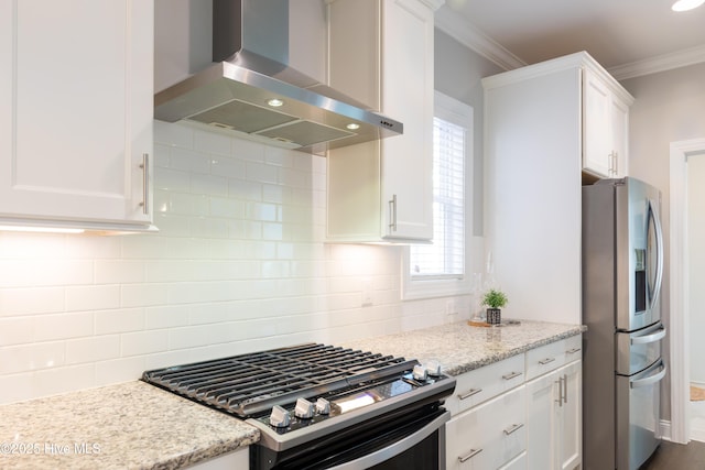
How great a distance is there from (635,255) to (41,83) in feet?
10.0

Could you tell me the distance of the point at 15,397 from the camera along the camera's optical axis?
1.45 metres

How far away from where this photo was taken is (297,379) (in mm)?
1631

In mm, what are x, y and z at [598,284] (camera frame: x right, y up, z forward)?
(1471, -296, 3053)

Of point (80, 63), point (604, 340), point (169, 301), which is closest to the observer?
point (80, 63)

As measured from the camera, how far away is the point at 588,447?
3.03m

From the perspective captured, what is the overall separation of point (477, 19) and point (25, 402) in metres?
3.02

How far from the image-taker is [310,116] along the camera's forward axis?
5.77 feet

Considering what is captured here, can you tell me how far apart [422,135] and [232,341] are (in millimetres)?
1273

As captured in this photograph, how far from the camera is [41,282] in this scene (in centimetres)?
151

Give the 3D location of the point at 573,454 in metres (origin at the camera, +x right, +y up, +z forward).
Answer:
(1.26, -1.25, 2.92)

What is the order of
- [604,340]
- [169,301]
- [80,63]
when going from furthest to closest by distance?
[604,340] > [169,301] > [80,63]

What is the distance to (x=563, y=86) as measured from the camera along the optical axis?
318cm

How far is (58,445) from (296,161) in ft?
4.71

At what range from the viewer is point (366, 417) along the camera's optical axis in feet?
4.71

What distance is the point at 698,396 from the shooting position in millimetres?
4805

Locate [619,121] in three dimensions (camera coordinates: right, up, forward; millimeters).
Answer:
(1960, 833, 3750)

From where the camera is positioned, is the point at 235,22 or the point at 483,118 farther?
the point at 483,118

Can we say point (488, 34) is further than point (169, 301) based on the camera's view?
Yes

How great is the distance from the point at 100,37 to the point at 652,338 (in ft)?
10.9

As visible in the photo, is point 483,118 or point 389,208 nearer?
point 389,208

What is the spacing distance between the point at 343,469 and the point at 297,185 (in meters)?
1.26

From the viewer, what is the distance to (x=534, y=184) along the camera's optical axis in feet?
10.8
